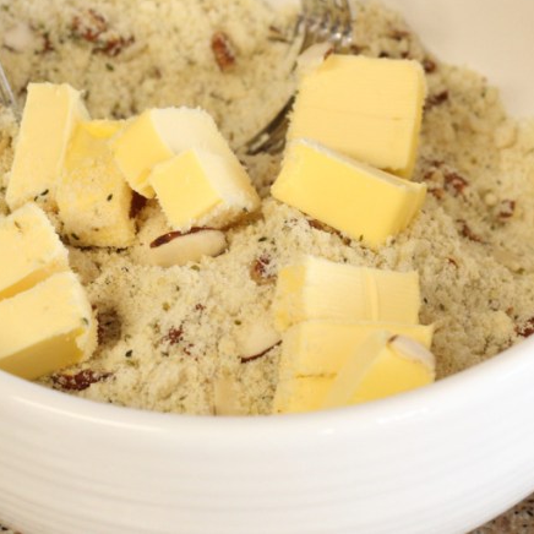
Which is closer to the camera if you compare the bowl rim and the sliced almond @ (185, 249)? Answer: The bowl rim
